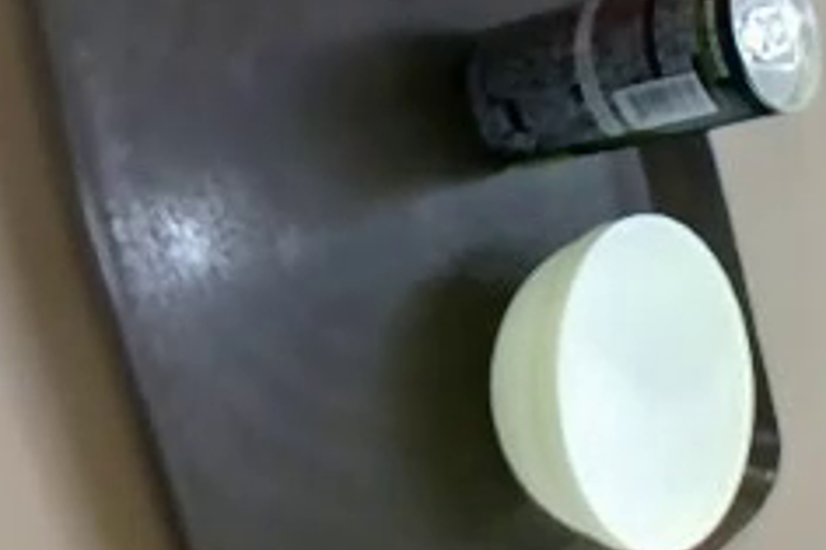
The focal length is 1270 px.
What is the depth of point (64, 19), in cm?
31.5
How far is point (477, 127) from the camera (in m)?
0.439
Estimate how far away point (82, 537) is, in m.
0.295
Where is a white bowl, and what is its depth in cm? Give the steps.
Location: (624, 359)
Edge pixels: (621, 218), (621, 548)
Apparent span = 548 - 218 = 330 px
Actual span: about 10.4 cm
Depth = focal length * actual span / apparent span = 1270 * 10.4 / 330 = 40.0 cm
